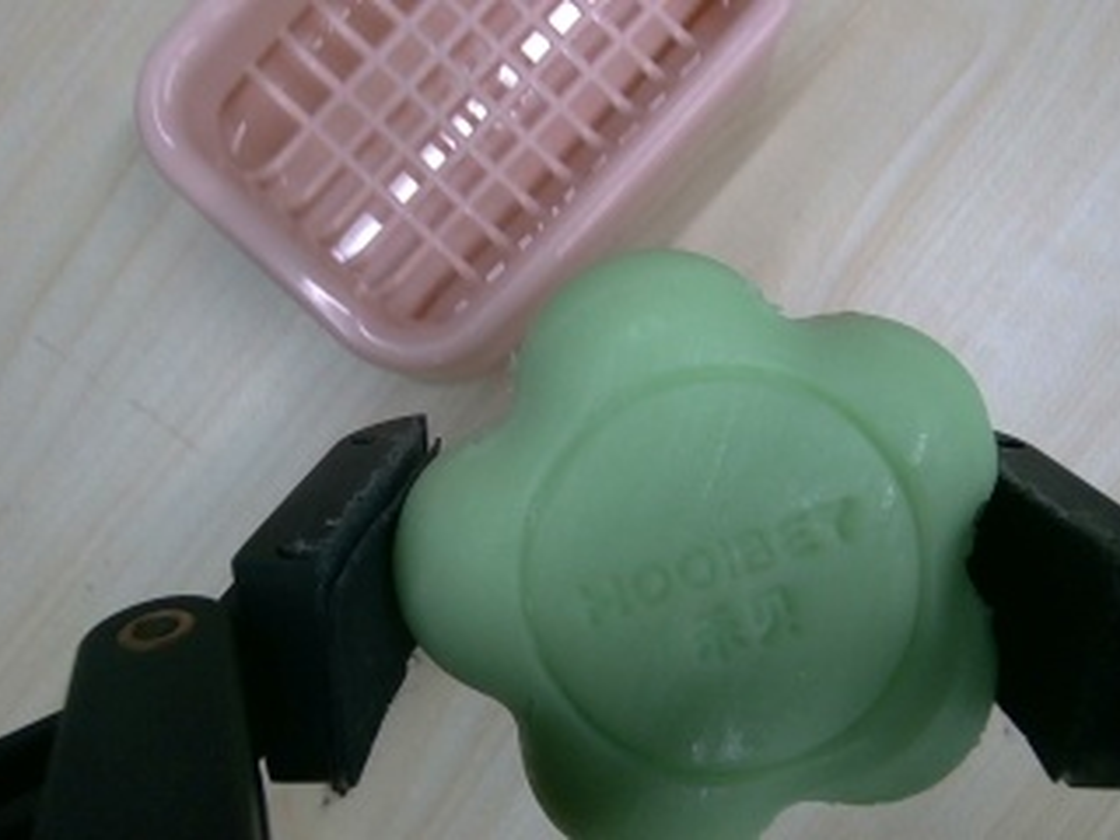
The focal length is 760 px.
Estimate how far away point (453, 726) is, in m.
0.18
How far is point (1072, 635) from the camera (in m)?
0.07
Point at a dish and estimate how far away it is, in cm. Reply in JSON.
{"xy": [446, 159], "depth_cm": 16.9}
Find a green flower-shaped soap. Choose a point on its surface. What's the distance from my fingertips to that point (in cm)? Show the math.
Where the fingertips would meet: pixel (674, 471), depth ≈ 11.4 cm
Green flower-shaped soap: pixel (705, 561), depth ≈ 7.4 cm
Forward = object depth - fingertip depth = 7.4 - 11.4 = -4.0 cm
Right of the fingertips ≈ 0.0 cm
Down from the fingertips ≈ 0.6 cm
Straight-line distance = √(forward² + right² + down²) = √((-4.0)² + 0.0² + 0.6²) = 4.0 cm
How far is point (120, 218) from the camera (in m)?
0.17
